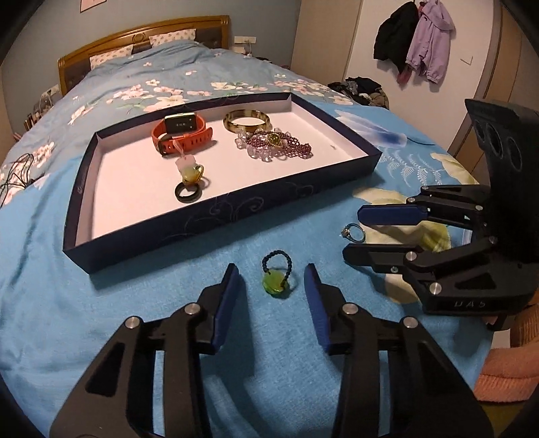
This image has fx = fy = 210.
Question: Suppose the lens faces south horizontally: is the orange smartwatch more to the east or west of the image centre?
Answer: east

Question: Advising a photographer using on-camera flash on two matching objects: which risks being underexposed, the orange smartwatch or the green bead at (272, 280)?
Answer: the orange smartwatch

Question: Rejecting the object shown lower in the frame, which of the orange smartwatch or the green bead at (272, 280) would be chosen?
Answer: the orange smartwatch

Question: If the two objects were actually the same size, which would look bigger in the image, the orange smartwatch or the green bead at (272, 280)?
Answer: the green bead

Question: If you swept your eyes down from the top edge of the picture, which of the orange smartwatch or the green bead at (272, 280) would you come to first?
Answer: the orange smartwatch

Question: Which way do you tap the orange smartwatch, right or left in this view, to close the gap between it and the green bead at (272, 280)?
Answer: right

